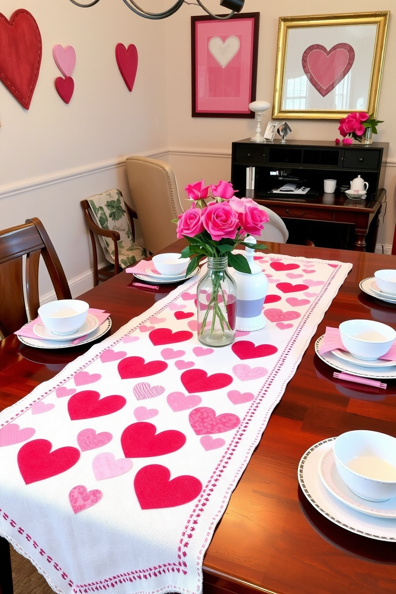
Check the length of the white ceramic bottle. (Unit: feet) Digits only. 0.8
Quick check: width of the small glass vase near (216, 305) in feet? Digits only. 0.3
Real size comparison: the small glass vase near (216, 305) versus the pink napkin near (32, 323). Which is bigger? pink napkin
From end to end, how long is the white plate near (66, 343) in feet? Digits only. 0.7
